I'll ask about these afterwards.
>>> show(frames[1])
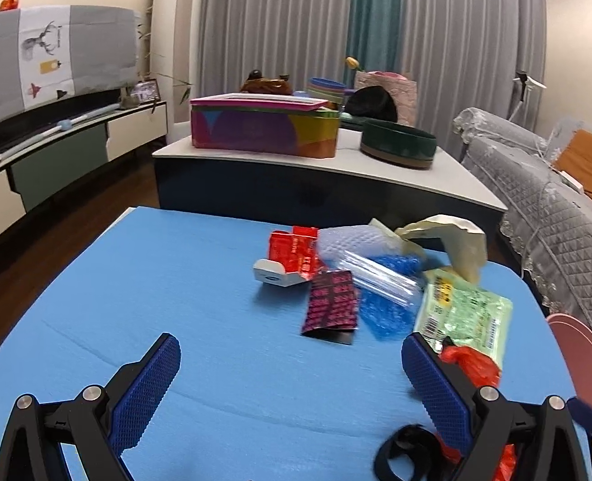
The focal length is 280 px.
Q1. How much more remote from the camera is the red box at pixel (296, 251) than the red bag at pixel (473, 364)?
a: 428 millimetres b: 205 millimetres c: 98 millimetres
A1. b

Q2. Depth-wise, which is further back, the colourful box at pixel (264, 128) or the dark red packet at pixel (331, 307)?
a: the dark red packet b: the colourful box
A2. b

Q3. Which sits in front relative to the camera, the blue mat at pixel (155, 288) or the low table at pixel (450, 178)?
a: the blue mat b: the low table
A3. a

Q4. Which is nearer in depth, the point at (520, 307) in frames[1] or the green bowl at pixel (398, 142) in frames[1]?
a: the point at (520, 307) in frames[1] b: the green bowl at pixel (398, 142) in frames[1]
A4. a

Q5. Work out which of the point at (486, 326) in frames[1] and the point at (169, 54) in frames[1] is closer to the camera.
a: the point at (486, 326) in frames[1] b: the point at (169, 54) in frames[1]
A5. a

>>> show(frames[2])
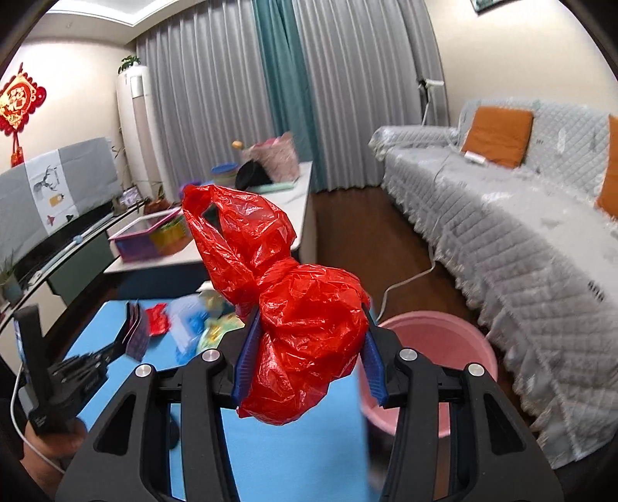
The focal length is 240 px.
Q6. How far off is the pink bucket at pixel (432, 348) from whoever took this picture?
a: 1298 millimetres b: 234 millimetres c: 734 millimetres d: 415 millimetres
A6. d

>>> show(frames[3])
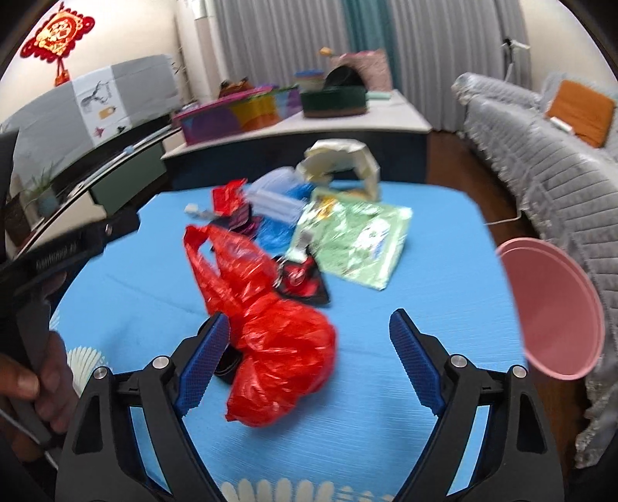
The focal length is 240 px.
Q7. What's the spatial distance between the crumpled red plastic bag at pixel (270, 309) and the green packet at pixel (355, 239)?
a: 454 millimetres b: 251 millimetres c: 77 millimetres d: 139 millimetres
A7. d

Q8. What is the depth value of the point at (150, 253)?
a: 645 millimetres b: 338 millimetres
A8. b

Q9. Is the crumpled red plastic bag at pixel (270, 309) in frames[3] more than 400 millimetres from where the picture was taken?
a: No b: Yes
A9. a

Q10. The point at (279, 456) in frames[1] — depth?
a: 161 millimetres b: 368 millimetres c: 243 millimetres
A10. a

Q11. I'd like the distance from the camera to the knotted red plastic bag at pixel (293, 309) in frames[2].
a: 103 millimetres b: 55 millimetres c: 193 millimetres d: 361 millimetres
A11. a

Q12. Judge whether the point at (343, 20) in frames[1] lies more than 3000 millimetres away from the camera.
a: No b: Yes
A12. a

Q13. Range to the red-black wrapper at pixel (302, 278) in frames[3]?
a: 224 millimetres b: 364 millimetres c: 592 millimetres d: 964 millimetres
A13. a

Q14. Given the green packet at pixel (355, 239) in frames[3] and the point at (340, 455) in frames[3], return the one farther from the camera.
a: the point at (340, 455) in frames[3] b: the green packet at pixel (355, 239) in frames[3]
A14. b

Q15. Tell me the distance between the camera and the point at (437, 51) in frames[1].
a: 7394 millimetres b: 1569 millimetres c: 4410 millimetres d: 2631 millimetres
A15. b

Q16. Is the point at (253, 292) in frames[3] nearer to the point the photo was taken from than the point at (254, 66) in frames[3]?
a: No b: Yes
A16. b

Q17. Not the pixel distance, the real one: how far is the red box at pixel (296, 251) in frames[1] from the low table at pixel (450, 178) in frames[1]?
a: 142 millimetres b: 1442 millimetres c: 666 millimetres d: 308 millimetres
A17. d

